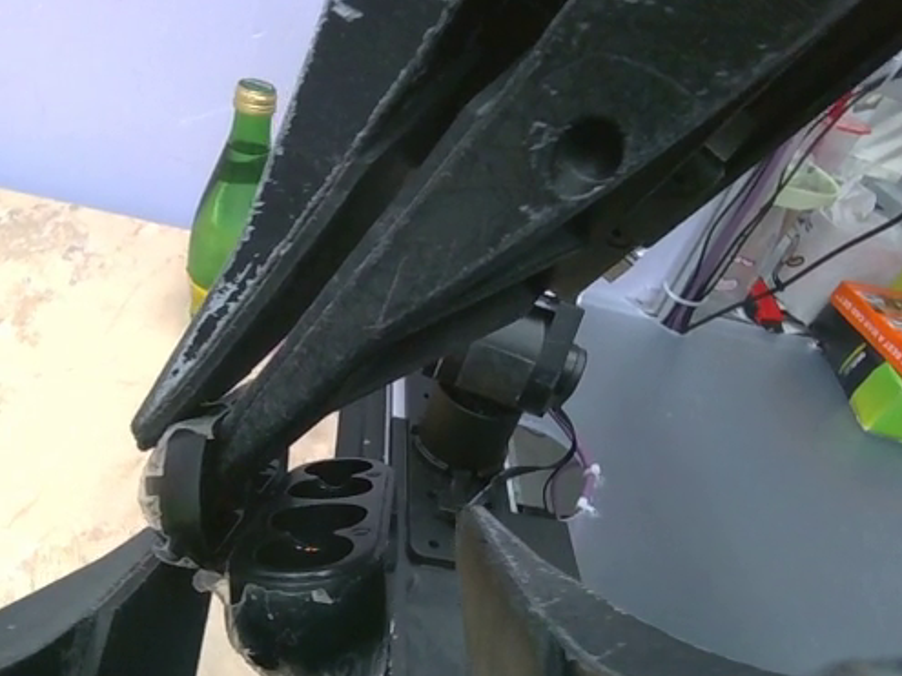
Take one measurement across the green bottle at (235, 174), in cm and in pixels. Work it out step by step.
True size ≈ 17.8 cm
Endpoints: (191, 312), (265, 83)
Size in the image = √((265 - 191)² + (312 - 83)²) = 241 px
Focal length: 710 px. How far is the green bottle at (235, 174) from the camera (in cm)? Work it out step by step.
Distance from the camera = focal length · true size / size in the image = 710 · 17.8 / 241 = 52.4 cm
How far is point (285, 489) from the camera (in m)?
0.126
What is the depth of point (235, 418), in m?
0.107
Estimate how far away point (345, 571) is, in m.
0.100
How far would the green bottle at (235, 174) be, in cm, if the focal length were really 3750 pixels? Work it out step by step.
Distance from the camera = focal length · true size / size in the image = 3750 · 17.8 / 241 = 277.0 cm
